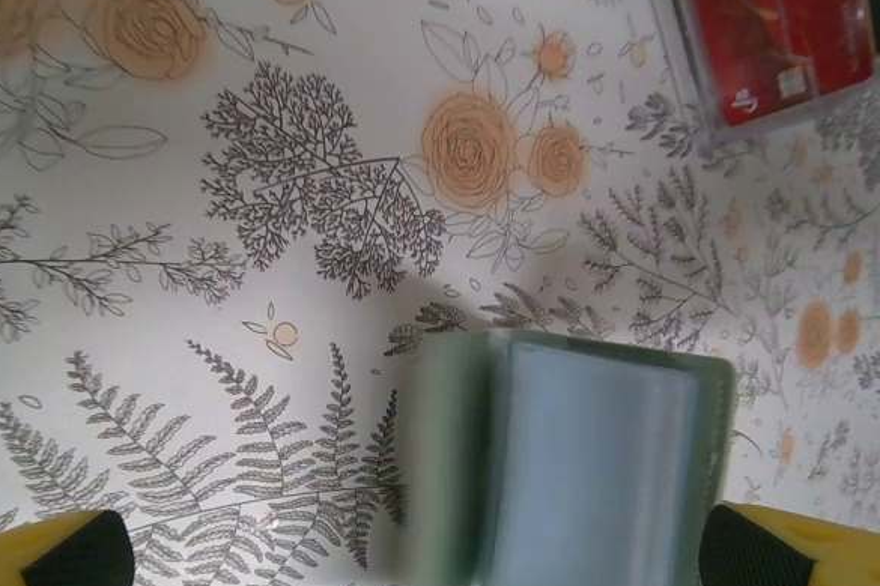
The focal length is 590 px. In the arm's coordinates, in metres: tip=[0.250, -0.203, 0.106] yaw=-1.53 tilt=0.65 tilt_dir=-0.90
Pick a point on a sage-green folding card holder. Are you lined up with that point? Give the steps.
Sage-green folding card holder: pixel (567, 454)
Spot straight below the gripper: (247, 417)
Gap right in the picture ≈ 0.083 m
Gap up in the picture ≈ -0.014 m
Picture right, in the arm's axes = (cos(yaw), sin(yaw)) = (cos(-1.53), sin(-1.53)) = (0.041, -0.999)
Picture up, in the arm's axes = (-sin(yaw), cos(yaw)) = (0.999, 0.041)
Move = gap right · picture right + gap up · picture up = 0.083 · (0.041, -0.999) + (-0.014) · (0.999, 0.041) = (-0.011, -0.083) m
Goal = tip + move = (0.250, -0.203) + (-0.011, -0.083) = (0.239, -0.286) m
Distance to move = √((-0.011)² + (-0.083)²) = 0.084 m
Lined up (within 0.02 m)? 0.084 ≥ 0.02, so no
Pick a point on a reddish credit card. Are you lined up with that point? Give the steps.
Reddish credit card: pixel (787, 30)
Spot straight below the gripper: (247, 417)
Gap right in the picture ≈ 0.217 m
Gap up in the picture ≈ 0.137 m
Picture right, in the arm's axes = (cos(yaw), sin(yaw)) = (cos(-1.53), sin(-1.53)) = (0.041, -0.999)
Picture up, in the arm's axes = (-sin(yaw), cos(yaw)) = (0.999, 0.041)
Move = gap right · picture right + gap up · picture up = 0.217 · (0.041, -0.999) + 0.137 · (0.999, 0.041) = (0.146, -0.211) m
Goal = tip + move = (0.250, -0.203) + (0.146, -0.211) = (0.396, -0.414) m
Distance to move = √(0.146² + (-0.211)²) = 0.257 m
Lined up (within 0.02 m)? 0.257 ≥ 0.02, so no
